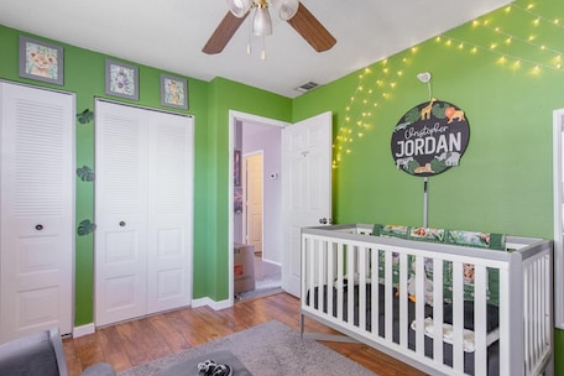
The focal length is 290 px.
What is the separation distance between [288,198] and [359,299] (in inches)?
67.3

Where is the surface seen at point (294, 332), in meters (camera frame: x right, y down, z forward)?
(0.11, 1.24, 2.47)

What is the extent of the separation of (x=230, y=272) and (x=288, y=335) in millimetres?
987

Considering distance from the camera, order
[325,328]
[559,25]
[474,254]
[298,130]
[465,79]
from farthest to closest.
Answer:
[298,130], [325,328], [465,79], [559,25], [474,254]

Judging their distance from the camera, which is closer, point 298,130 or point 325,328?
point 325,328

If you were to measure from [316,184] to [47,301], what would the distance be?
2.63 m

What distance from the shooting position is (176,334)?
2447 millimetres

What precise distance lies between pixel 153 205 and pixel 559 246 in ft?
10.3

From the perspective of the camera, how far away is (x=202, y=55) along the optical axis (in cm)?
258

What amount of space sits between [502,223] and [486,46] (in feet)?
4.06

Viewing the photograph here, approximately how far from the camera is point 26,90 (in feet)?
7.34

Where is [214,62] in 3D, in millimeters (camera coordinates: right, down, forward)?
(-645, -1194, 2727)

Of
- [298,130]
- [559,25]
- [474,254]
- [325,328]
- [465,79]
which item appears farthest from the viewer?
[298,130]

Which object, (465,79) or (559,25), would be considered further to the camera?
(465,79)

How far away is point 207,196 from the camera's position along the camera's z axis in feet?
10.5

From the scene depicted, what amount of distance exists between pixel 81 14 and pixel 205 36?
0.86m

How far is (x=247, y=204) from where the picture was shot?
573 centimetres

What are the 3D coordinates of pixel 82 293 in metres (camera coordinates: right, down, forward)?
(-1.74, 0.92, 2.44)

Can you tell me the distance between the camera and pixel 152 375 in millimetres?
1864

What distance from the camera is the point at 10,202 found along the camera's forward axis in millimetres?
2147

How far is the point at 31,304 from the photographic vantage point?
2.22 metres

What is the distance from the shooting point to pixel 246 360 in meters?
2.03
